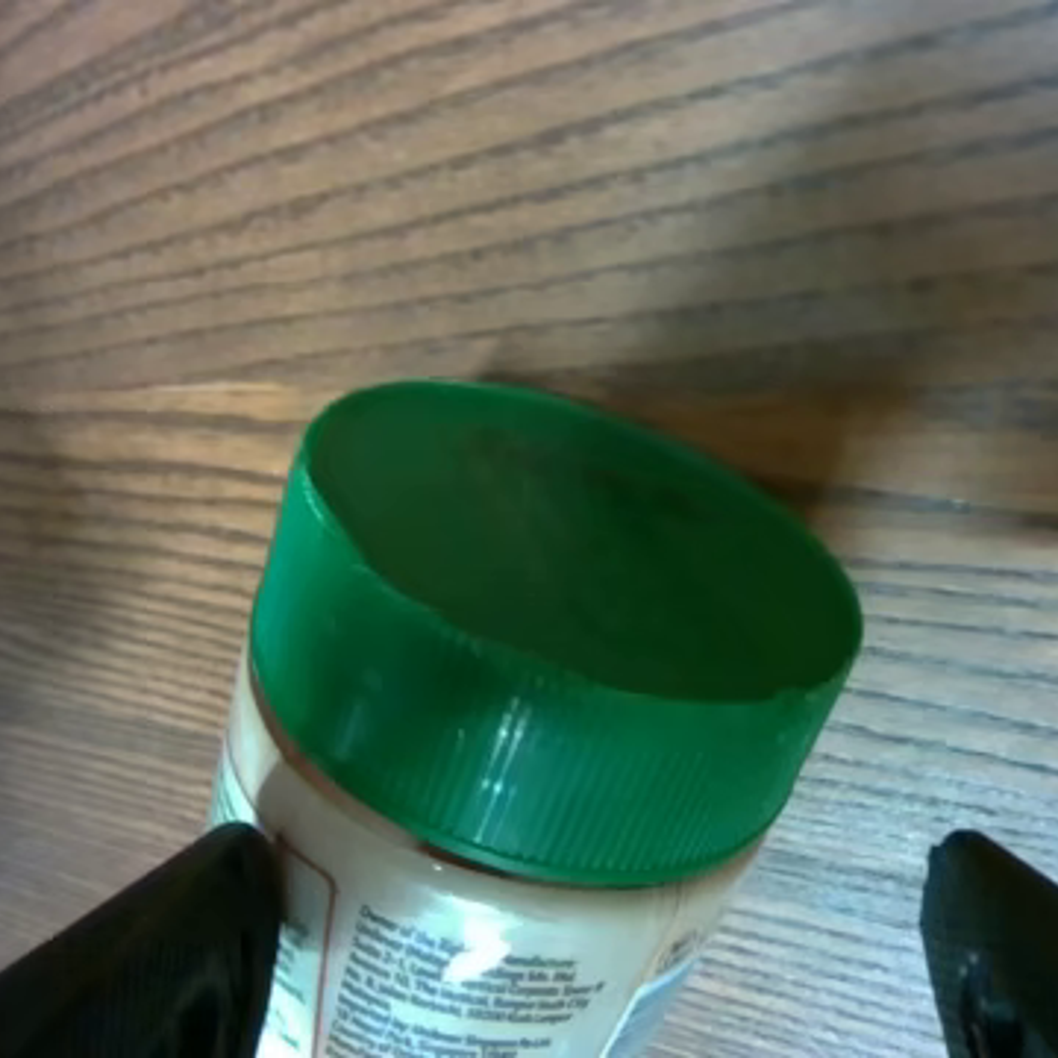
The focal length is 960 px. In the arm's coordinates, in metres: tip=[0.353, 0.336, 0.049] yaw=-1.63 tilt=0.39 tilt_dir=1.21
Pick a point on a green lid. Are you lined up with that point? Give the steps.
Green lid: pixel (553, 618)
Where the gripper would land: (606, 874)
Error right in the image: about -0.005 m
Error up in the image: about 0.028 m
Image right, in the arm's axes = (cos(yaw), sin(yaw)) = (cos(-1.63), sin(-1.63)) = (-0.059, -0.998)
Image up, in the arm's axes = (-sin(yaw), cos(yaw)) = (0.998, -0.059)
Move = error right * image right + error up * image up = -0.005 * (-0.059, -0.998) + 0.028 * (0.998, -0.059) = (0.028, 0.003) m
Target = tip + move = (0.353, 0.336) + (0.028, 0.003) = (0.381, 0.339) m
Length of the move = sqrt(0.028^2 + 0.003^2) = 0.028 m
Lined up (within 0.02 m)? 0.028 >= 0.02, so no
